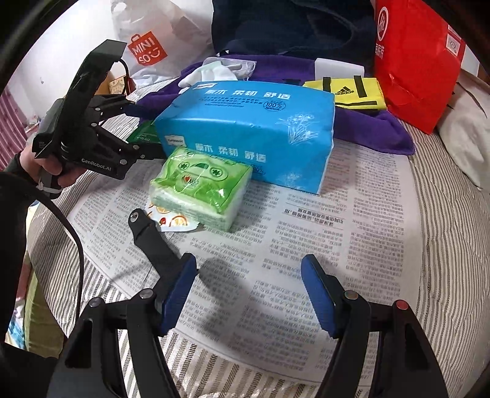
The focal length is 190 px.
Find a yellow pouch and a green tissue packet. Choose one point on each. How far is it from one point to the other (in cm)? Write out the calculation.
Yellow pouch: at (358, 93), depth ~ 17.1 cm
Green tissue packet: at (203, 187), depth ~ 13.0 cm
Offset in the image plane ~ 20.9 cm
Depth offset = 17.1 - 13.0 = 4.1 cm
Total distance = sqrt(offset in the image plane**2 + depth offset**2) = sqrt(20.9**2 + 4.1**2) = 21.3 cm
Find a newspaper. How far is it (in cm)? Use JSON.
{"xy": [247, 308], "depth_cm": 11.1}
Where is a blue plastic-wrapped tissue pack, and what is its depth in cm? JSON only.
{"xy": [273, 127], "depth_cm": 11.9}
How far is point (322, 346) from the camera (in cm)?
9.0
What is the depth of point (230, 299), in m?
0.115
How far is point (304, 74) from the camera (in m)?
0.279
